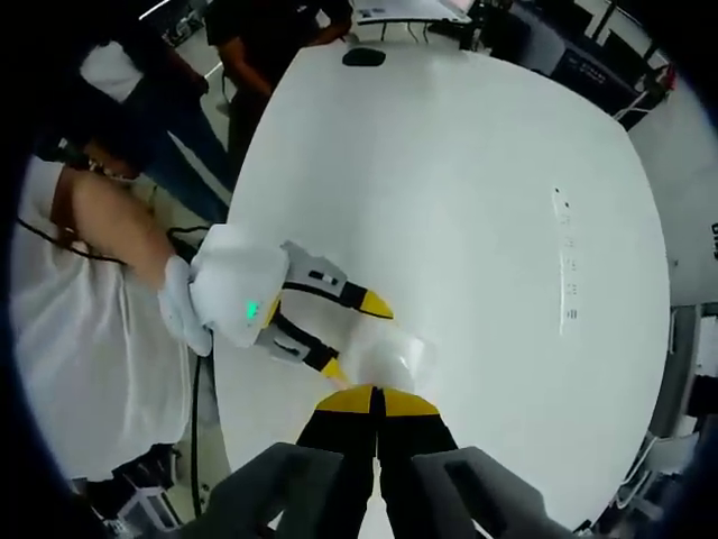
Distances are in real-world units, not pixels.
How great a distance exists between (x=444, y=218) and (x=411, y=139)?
15.5 centimetres

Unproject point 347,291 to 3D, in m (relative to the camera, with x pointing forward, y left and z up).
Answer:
(0.205, 0.019, -0.012)

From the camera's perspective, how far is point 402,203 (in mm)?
335

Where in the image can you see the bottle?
[399, 357]

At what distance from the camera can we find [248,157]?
36.7cm

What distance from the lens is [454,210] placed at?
32.9 centimetres

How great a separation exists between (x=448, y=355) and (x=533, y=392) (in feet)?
0.580

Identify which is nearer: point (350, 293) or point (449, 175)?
point (350, 293)

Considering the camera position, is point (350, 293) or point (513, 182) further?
point (513, 182)

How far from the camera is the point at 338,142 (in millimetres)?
358

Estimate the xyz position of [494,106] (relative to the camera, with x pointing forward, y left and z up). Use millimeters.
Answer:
(361, -273, 373)

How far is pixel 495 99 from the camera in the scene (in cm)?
36.5

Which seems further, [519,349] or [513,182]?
[513,182]

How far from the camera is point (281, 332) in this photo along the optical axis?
0.200m

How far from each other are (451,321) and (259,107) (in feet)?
2.830

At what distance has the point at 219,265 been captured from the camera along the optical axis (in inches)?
4.24

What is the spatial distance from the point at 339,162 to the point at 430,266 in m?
0.220

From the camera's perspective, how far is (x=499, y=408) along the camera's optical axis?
28.2 cm
